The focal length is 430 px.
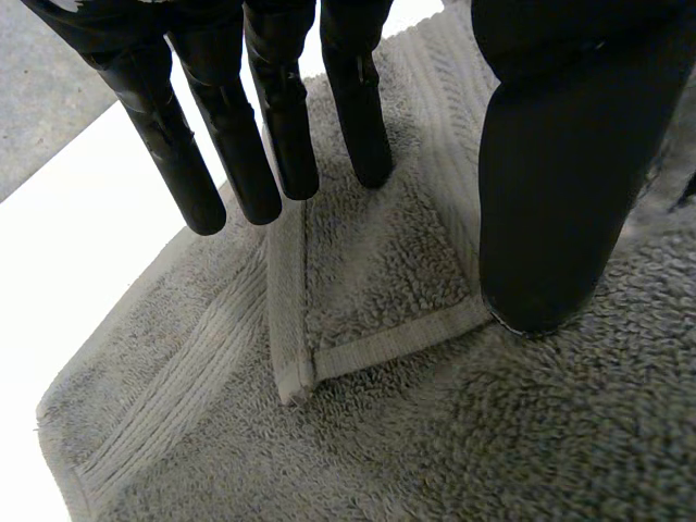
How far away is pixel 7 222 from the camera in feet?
1.472

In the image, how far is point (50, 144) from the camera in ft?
1.860

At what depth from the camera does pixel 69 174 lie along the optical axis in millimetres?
459

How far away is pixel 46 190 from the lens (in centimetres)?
46.1

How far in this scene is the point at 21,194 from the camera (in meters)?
0.502

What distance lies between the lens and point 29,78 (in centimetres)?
53.7

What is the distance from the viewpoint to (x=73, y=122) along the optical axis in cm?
57.9

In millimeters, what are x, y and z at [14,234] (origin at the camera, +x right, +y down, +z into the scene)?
(-320, -29, 405)

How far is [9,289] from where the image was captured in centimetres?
31.5

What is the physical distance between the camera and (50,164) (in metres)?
0.529
